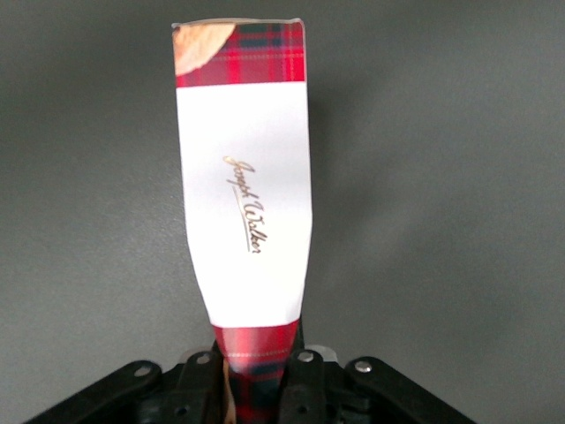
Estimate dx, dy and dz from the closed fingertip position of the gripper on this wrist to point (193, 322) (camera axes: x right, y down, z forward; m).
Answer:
(-0.039, 0.007, 0.027)

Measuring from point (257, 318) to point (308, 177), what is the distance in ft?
0.146

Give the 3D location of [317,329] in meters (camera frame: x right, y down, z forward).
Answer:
(0.018, 0.063, 0.192)

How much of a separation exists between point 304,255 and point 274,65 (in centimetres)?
5.6

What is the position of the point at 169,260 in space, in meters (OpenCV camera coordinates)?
(-0.064, 0.024, 0.189)

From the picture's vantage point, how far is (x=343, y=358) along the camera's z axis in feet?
0.634

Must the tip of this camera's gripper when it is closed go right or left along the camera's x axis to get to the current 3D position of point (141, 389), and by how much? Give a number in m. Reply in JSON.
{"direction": "left", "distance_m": 0.031}

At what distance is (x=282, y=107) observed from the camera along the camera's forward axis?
3.87 inches

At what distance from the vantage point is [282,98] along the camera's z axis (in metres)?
0.098

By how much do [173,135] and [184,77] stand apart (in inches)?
3.76

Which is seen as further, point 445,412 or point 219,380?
point 219,380

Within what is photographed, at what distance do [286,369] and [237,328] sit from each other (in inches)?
0.98

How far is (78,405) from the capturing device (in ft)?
0.307

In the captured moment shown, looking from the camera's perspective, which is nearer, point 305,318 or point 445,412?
point 445,412

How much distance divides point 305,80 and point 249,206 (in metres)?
0.040

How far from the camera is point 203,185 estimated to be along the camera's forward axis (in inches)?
3.92

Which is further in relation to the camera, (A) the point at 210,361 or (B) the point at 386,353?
(B) the point at 386,353

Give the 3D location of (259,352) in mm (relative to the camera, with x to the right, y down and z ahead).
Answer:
(-8, 41, 103)

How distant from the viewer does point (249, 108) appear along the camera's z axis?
98mm

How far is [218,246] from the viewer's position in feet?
0.331

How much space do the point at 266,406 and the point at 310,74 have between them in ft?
0.513

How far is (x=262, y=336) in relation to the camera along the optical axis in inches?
4.05

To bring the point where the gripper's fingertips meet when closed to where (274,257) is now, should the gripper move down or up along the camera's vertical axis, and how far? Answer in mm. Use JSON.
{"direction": "up", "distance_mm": 40}

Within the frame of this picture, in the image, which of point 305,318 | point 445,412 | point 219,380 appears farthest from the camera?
point 305,318

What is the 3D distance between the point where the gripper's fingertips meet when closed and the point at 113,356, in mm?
95

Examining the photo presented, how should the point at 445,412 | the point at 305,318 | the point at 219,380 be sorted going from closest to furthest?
the point at 445,412 < the point at 219,380 < the point at 305,318

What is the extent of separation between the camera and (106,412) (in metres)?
0.093
